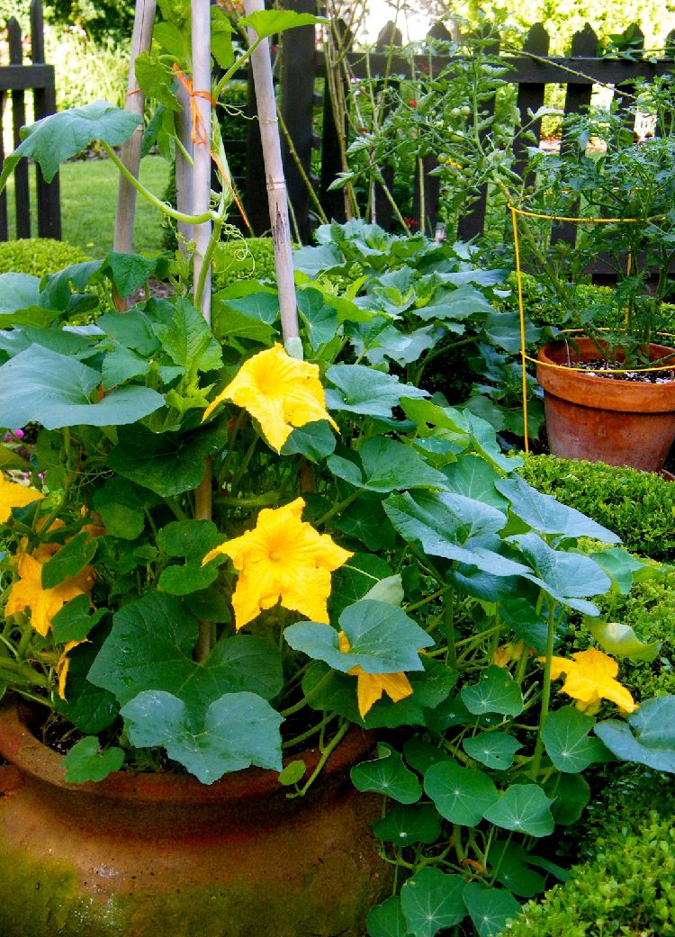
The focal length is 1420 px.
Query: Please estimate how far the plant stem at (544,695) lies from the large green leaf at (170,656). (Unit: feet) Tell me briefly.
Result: Just about 1.7 ft.
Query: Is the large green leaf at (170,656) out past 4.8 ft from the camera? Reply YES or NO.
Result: YES
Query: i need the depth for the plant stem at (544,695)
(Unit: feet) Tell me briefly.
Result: The plant stem at (544,695) sits about 6.4 ft away.
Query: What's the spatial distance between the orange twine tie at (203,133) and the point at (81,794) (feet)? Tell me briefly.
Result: It's about 3.0 ft.
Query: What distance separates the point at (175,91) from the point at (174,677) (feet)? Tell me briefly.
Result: I get 2.7 ft.
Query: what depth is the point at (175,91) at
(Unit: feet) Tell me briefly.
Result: That's 6.5 ft.
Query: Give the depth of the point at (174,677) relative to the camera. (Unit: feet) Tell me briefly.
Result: Maybe 6.1 ft.
